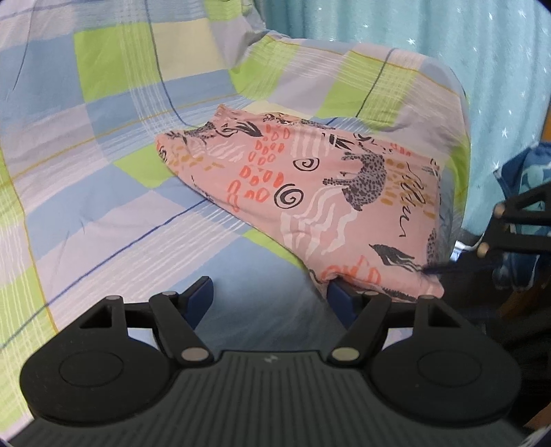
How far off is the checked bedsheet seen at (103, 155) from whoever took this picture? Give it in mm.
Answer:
About 355 millimeters.
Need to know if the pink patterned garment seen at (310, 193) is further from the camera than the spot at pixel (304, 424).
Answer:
yes
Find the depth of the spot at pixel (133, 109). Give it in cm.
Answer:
I'd say 39.5 centimeters.
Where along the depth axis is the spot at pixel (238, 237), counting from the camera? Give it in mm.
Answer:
That's 210 millimeters.
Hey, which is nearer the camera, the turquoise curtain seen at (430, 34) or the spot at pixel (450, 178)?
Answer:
That would be the spot at pixel (450, 178).
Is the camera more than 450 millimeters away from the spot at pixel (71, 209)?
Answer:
no
